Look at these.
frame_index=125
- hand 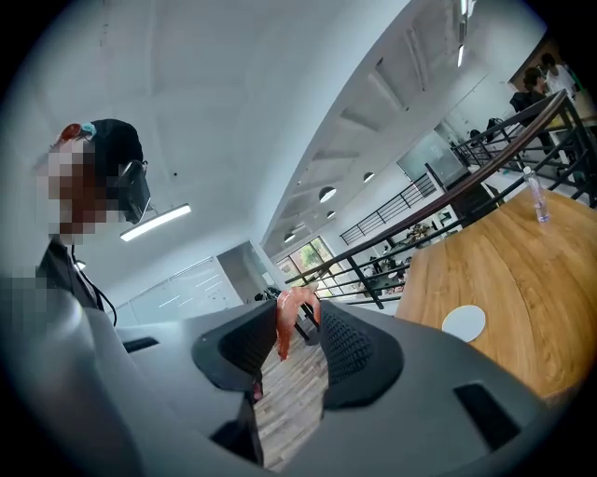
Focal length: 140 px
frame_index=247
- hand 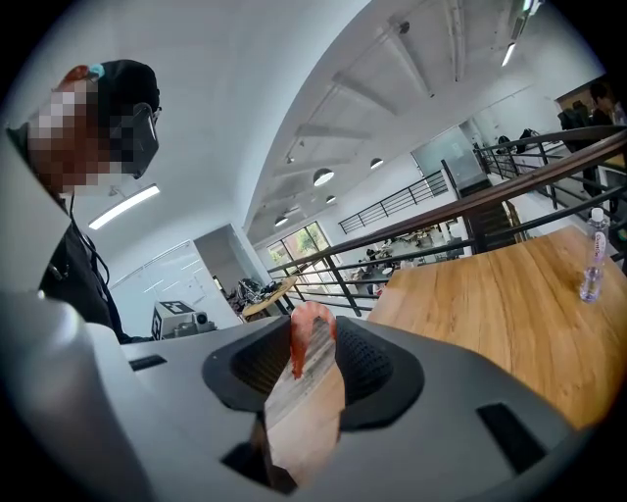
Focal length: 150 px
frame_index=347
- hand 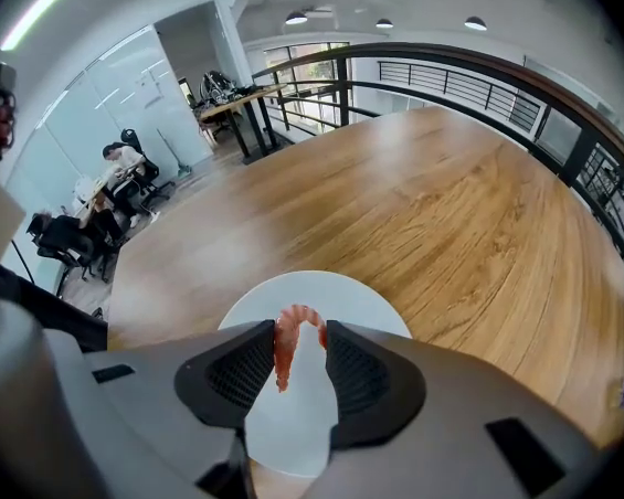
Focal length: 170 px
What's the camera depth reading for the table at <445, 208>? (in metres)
0.16 m
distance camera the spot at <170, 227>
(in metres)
0.22 m
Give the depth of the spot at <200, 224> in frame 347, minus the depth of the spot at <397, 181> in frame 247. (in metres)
-4.90 m
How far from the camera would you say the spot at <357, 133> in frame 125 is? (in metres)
3.75 m
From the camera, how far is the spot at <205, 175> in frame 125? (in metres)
2.23 m
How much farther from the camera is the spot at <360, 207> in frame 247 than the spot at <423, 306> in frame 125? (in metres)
6.33 m
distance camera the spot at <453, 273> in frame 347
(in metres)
0.12 m
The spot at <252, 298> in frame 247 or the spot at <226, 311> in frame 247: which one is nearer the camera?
the spot at <252, 298> in frame 247
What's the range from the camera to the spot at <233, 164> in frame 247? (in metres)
1.94 m
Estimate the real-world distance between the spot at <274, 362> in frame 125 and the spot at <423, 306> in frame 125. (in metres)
2.36 m
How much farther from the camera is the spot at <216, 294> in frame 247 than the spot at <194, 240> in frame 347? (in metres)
2.18 m
